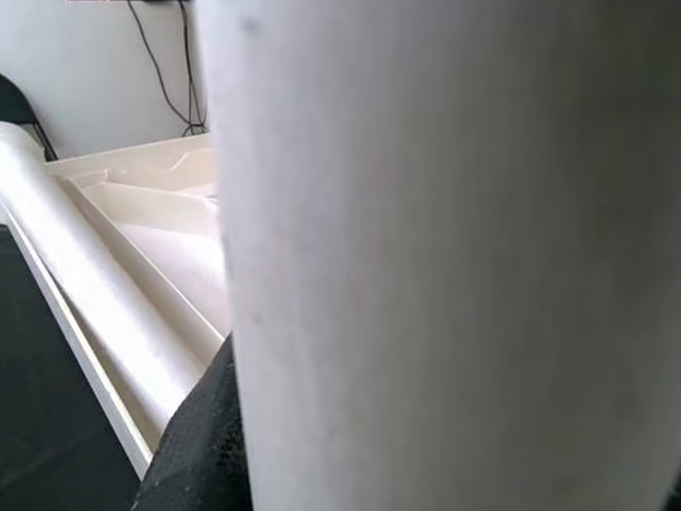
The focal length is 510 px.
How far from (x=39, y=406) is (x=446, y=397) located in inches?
10.92

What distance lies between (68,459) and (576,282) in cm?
25.9

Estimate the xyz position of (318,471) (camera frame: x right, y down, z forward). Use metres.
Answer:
(-0.003, 0.025, 0.060)

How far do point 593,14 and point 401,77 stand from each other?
0.052 feet

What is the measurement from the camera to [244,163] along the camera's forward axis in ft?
0.173

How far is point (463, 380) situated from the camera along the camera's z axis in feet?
0.171

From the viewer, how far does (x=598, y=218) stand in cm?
4.6

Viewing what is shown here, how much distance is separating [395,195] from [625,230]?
22 mm

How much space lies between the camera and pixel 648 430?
5.8 centimetres

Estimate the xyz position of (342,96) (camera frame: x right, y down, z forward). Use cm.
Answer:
(0.0, -1.4, 4.5)

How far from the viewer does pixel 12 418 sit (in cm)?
26.1

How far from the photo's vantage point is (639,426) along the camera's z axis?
0.057 m

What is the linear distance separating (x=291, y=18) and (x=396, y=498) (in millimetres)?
52

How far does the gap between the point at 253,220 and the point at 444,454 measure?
3.3cm

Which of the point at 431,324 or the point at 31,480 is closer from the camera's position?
the point at 431,324

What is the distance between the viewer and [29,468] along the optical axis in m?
0.237

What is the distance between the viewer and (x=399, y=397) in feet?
0.176

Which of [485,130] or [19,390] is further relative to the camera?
[19,390]

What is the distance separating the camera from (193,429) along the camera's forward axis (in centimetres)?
6.7

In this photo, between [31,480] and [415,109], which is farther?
[31,480]

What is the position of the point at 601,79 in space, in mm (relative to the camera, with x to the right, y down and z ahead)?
(22, -15, 42)
